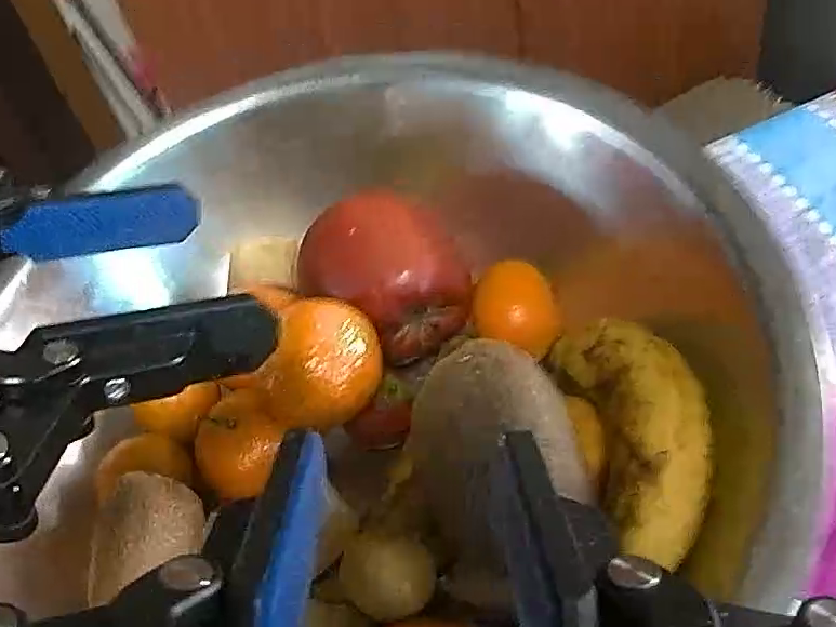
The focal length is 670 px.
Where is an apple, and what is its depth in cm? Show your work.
Pixel: (377, 251)
Edges: (320, 214), (460, 328)
Span in the image = sqrt((460 - 320)^2 + (328 - 214)^2) = 181 px
Real span: about 6.6 cm
Distance = focal length * real span / span in the image = 670 * 6.6 / 181 = 24.4 cm
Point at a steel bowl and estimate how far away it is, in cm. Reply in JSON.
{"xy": [540, 163], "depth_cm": 24.6}
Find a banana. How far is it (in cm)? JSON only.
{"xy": [648, 398], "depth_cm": 17.4}
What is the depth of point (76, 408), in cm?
11.3
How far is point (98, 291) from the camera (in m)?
0.26
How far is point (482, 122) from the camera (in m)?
0.26
